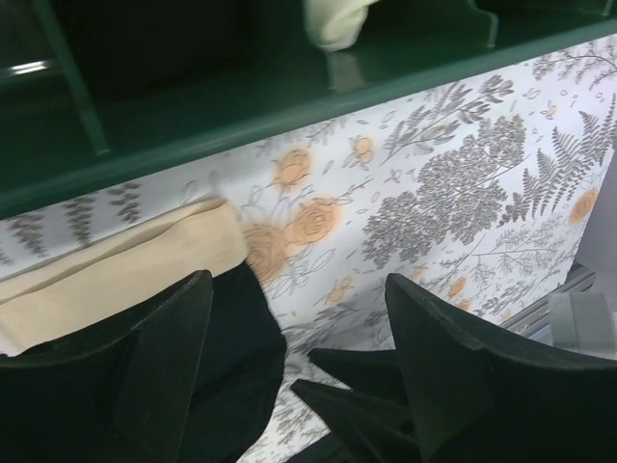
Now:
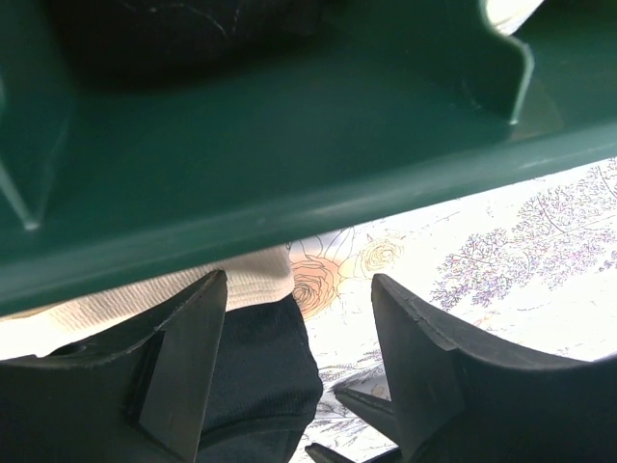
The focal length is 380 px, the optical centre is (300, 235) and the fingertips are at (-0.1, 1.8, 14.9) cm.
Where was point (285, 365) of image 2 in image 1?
[251, 328]
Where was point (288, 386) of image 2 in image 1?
[256, 347]
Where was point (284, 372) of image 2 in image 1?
[251, 335]
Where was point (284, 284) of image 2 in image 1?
[239, 251]
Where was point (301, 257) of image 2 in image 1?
[250, 226]
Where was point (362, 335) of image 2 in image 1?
[312, 295]
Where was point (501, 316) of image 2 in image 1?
[429, 271]
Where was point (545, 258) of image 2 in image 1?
[451, 215]
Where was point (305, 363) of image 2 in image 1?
[268, 325]
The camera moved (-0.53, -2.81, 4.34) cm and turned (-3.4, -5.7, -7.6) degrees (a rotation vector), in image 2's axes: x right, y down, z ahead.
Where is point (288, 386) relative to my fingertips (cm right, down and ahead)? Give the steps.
Match in image 1: (256, 347)
Lens distortion: small
Corrected for the turn = (256, 347) rotated by (3.4, 5.7, 7.6) degrees = (282, 318)
Shift in y = 318 - 386 = -68 px
Pixels from centre = 318 - 235 = 83 px
Depth = (focal length * move down - pixels from centre * move ahead) / shift = (380 * (-2.81) - 83 * 4.34) / (-68) = (-1067.8 - 360.22) / (-68) = -1428.02 / (-68) = 21.0 cm
Right of the camera = (x - centre x) * depth / focal length = (288 - 300) * 21.0 / 380 = -0.7 cm
Down from the camera = (y - centre y) * depth / focal length = (386 - 235) * 21.0 / 380 = 8.3 cm
From the fingertips = (right, down, depth) - fingertips = (-0.7, 8.3, 21.0) - (-0.1, 1.8, 14.9) = (-0.6, 6.5, 6.1) cm
Between the fingers? no
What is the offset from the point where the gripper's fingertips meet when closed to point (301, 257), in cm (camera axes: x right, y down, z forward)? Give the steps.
Match in image 1: (250, 226)
Lens distortion: small
Corrected for the turn = (250, 226) rotated by (3.4, 5.7, 7.6) degrees = (291, 200)
Shift in y = 200 - 257 = -57 px
Pixels from centre = 200 - 235 = -35 px
Depth = (focal length * move down - pixels from centre * move ahead) / shift = (380 * (-2.81) - (-35) * 4.34) / (-57) = (-1067.8 - (-151.9)) / (-57) = -915.9 / (-57) = 16.1 cm
Right of the camera = (x - centre x) * depth / focal length = (301 - 300) * 16.1 / 380 = 0.0 cm
Down from the camera = (y - centre y) * depth / focal length = (257 - 235) * 16.1 / 380 = 0.9 cm
From the fingertips = (right, down, depth) - fingertips = (0.0, 0.9, 16.1) - (-0.1, 1.8, 14.9) = (0.1, -0.9, 1.2) cm
Between the fingers? maybe
